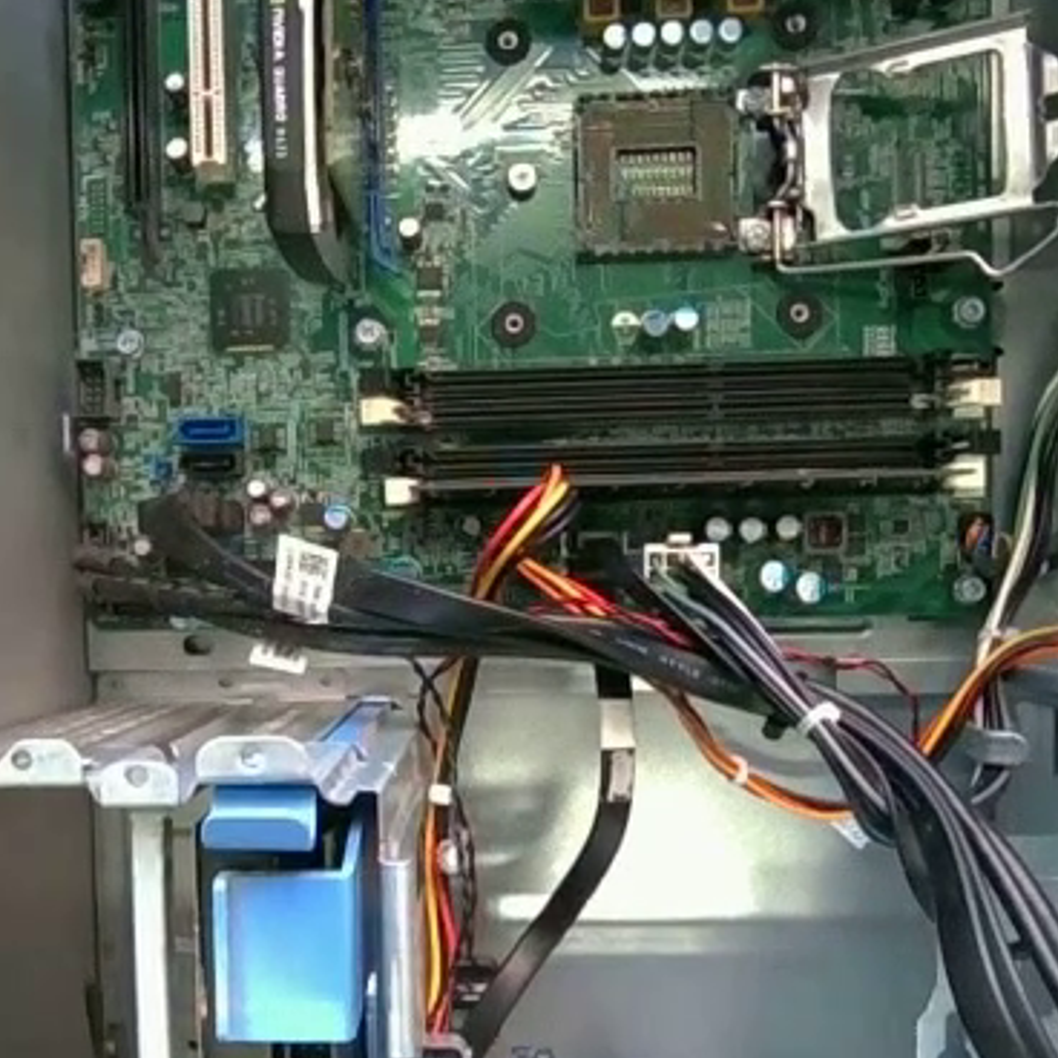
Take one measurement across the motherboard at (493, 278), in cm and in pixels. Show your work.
Physical size ≈ 24.1 cm
Endpoints: (79, 278), (990, 278)
Apparent size = 990 − 79 = 911 px
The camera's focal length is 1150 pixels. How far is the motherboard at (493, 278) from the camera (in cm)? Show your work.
Distance from the camera = focal length × physical size ÷ apparent size = 1150 × 24.1 ÷ 911 = 30.4 cm
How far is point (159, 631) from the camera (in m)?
0.325
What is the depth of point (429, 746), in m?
0.270
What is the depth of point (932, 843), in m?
0.227
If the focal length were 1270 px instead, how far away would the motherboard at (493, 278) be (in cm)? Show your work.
Distance from the camera = focal length × physical size ÷ apparent size = 1270 × 24.1 ÷ 911 = 33.6 cm
